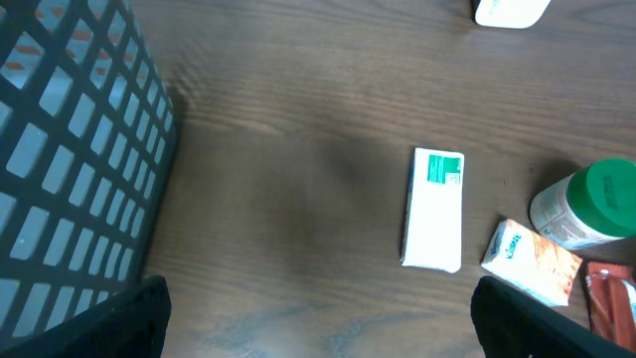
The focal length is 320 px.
(1) How wide is the white box located at <431, 248>, for grasping purposes?
Solution: 2.0 inches
